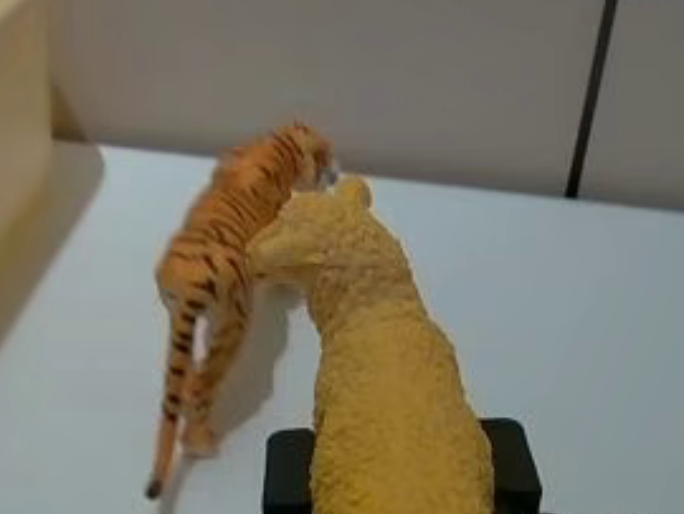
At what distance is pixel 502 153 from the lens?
1.278 ft

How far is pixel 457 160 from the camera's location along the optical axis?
1.294 ft

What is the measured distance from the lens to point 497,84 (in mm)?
374

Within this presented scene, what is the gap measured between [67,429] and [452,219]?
16.2 centimetres

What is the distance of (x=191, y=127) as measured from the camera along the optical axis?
1.316 feet

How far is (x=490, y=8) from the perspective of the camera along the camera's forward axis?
1.173 ft

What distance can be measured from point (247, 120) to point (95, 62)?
0.063 m

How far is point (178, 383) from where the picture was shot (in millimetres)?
252

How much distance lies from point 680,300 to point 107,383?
0.639ft

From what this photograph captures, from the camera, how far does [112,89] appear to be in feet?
1.299

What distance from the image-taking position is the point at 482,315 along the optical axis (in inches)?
12.96

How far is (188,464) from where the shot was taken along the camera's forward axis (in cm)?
27.0

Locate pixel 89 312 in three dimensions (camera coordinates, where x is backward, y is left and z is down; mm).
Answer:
(-315, 79, 17)

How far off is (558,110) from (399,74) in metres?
0.062

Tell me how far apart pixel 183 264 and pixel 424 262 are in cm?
11.9

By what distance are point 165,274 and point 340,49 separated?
0.153 meters

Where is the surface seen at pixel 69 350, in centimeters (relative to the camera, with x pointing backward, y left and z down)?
(-30.1, 8.1, 2.8)

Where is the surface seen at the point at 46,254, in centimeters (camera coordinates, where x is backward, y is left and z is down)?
(-33.7, 9.8, -0.1)
